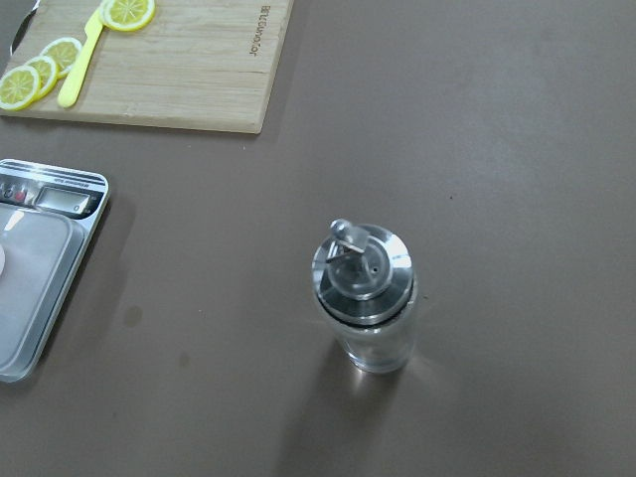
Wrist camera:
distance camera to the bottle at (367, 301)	22.6 centimetres
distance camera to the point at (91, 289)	43.7 centimetres
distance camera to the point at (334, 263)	22.9 centimetres
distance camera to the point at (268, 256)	42.1 centimetres
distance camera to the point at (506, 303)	37.4 centimetres
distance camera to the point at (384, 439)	35.2 centimetres
